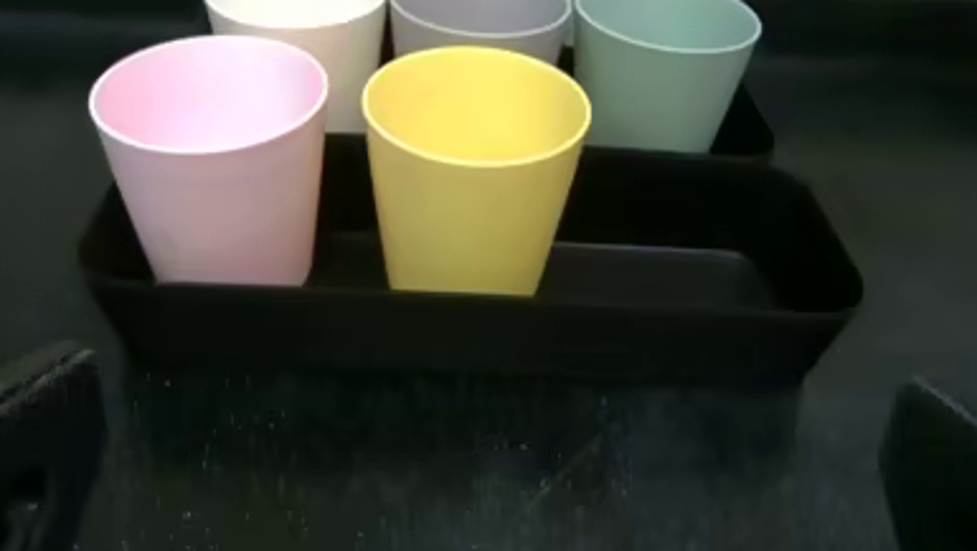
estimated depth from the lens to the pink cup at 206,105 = 29.6 cm
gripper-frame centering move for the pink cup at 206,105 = Left: 10.1 cm; down: 4.1 cm
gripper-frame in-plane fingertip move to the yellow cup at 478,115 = Left: 0.4 cm; down: 5.0 cm
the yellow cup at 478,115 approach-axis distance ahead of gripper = 21.3 cm
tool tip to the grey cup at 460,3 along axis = 30.7 cm
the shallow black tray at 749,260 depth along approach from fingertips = 23.1 cm
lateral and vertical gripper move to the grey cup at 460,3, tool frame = Left: 1.6 cm; down: 3.5 cm
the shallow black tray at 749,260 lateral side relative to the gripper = Right
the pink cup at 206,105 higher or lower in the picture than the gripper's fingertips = Higher
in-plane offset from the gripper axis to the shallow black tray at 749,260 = Right: 11.2 cm; down: 12.2 cm
